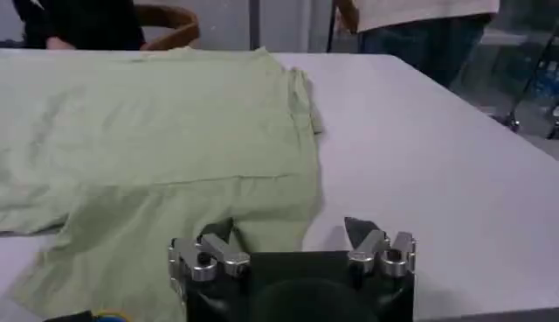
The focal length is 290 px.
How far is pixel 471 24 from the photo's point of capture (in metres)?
0.83

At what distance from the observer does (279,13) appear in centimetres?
175.9
